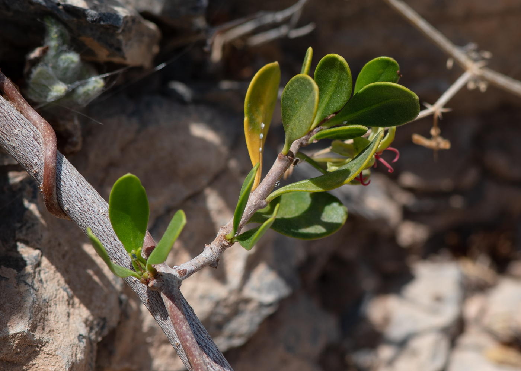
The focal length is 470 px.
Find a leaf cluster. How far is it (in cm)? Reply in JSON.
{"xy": [319, 122], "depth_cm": 11.3}
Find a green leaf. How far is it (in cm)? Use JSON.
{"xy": [260, 111], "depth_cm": 11.8}
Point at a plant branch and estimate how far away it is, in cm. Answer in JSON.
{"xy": [249, 210], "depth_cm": 11.0}
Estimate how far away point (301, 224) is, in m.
0.123
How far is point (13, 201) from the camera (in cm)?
13.9
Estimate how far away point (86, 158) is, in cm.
15.9
